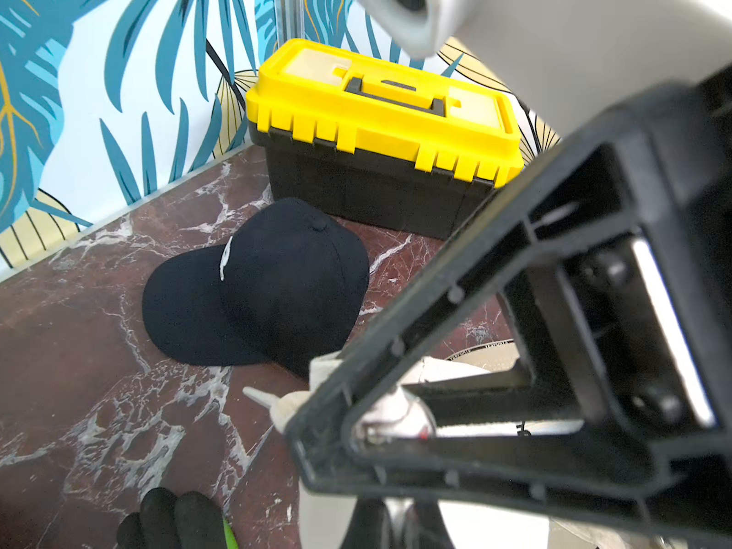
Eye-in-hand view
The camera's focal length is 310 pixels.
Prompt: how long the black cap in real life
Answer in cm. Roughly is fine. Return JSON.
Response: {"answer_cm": 25}

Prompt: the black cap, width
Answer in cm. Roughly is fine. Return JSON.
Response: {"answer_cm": 16}

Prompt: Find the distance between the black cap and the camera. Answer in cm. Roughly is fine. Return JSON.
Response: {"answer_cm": 29}

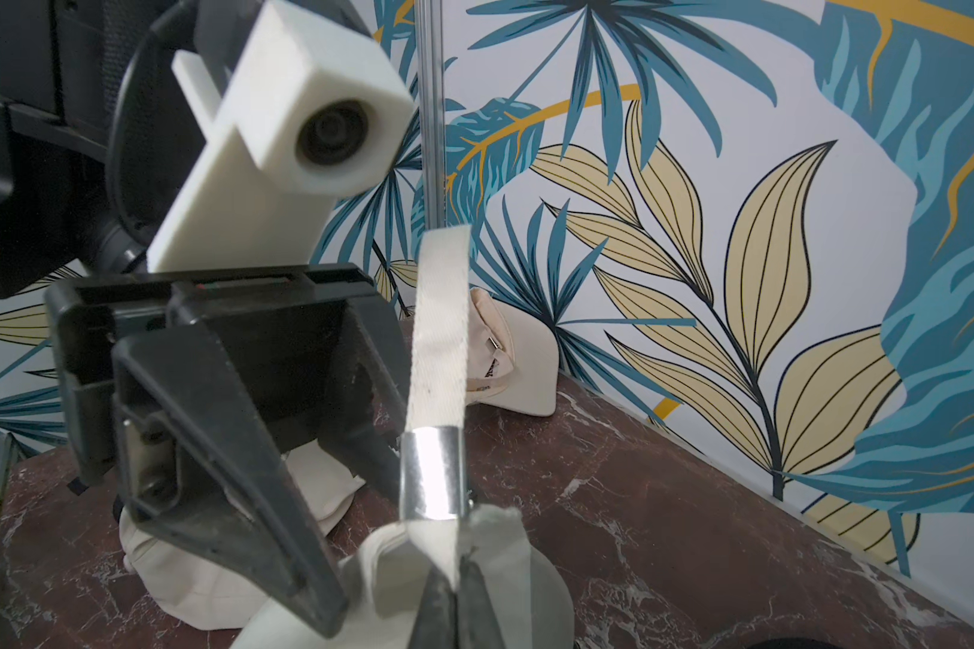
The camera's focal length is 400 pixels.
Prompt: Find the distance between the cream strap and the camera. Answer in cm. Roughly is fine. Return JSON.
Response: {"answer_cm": 11}

